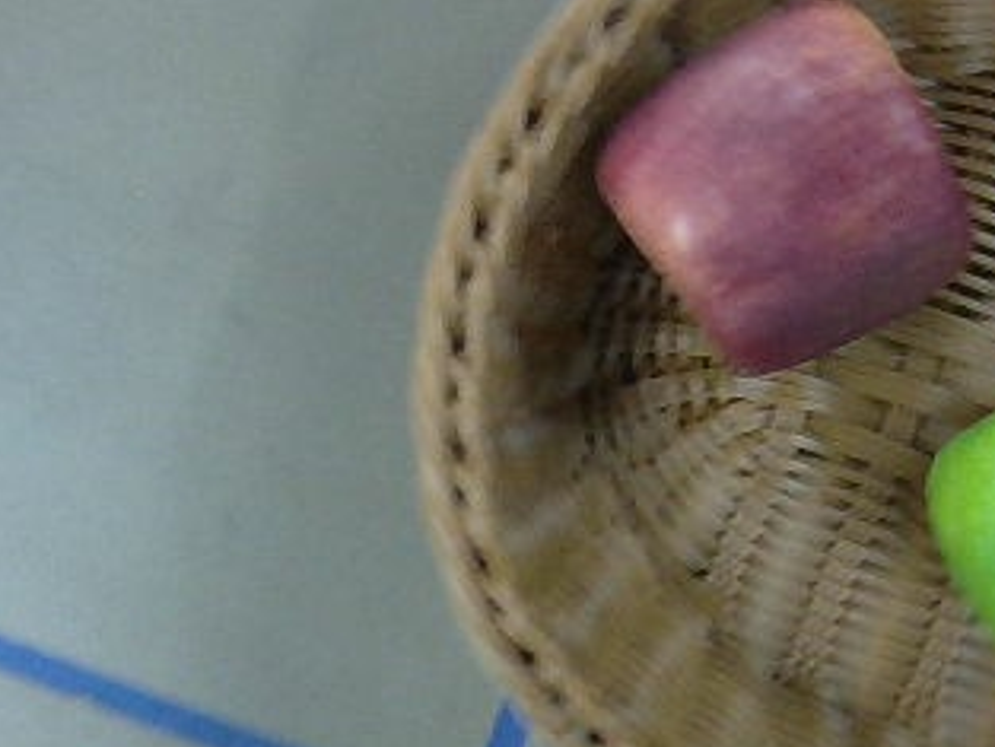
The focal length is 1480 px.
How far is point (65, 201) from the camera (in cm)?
40.1
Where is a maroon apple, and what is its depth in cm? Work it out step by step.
Position in the image: (783, 182)
Edge pixels: (706, 55), (874, 325)
Size in the image = sqrt((874 - 706)^2 + (325 - 55)^2) = 318 px
Actual size ≈ 6.8 cm
Depth = focal length * actual size / size in the image = 1480 * 6.8 / 318 = 31.6 cm
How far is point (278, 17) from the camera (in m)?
0.39
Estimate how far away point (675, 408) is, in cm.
38.3
